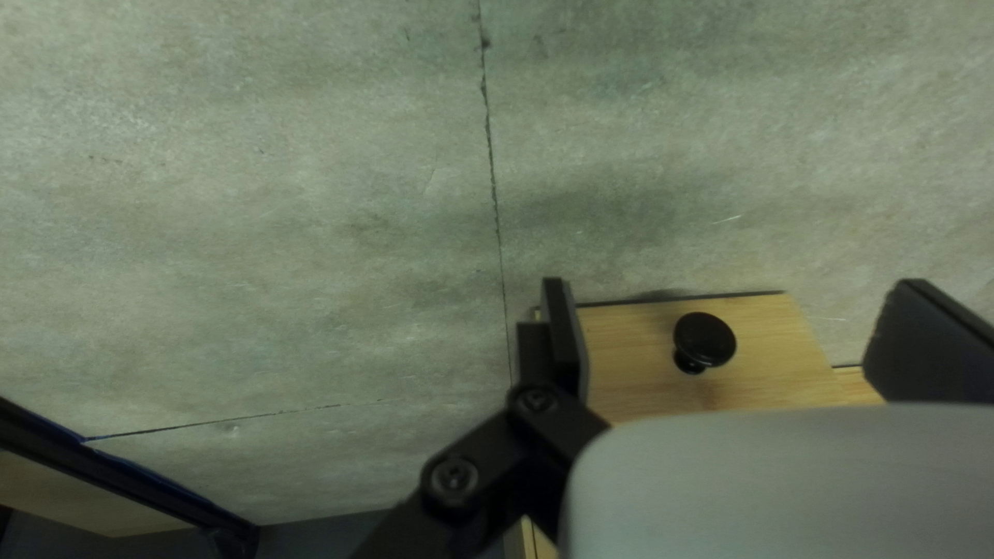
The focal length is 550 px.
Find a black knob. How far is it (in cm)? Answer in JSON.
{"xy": [702, 333], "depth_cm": 27.3}
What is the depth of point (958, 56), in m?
0.20
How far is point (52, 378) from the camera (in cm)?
31.9
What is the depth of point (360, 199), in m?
0.23
